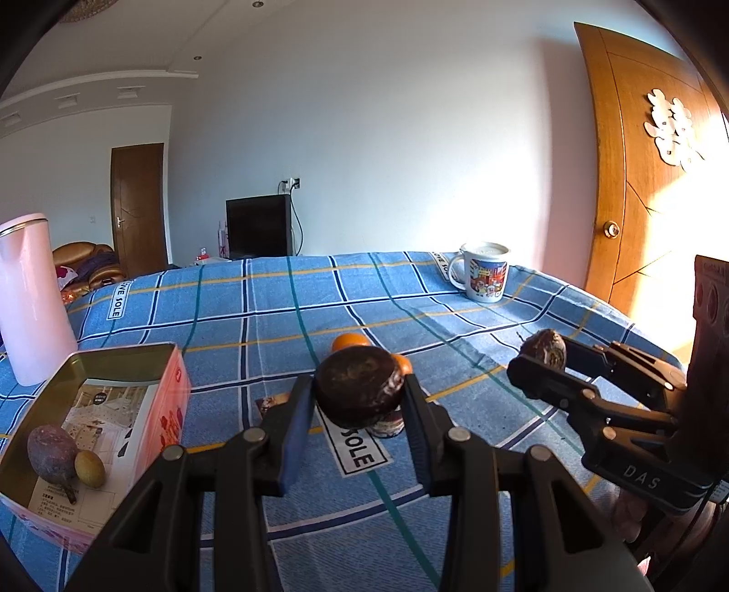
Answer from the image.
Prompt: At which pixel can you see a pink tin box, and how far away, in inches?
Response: (168, 400), 6.6 inches

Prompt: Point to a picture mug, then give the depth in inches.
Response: (485, 272), 17.7 inches

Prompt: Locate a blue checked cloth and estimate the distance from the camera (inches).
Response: (273, 318), 15.0 inches

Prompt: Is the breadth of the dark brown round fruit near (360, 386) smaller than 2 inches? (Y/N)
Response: Y

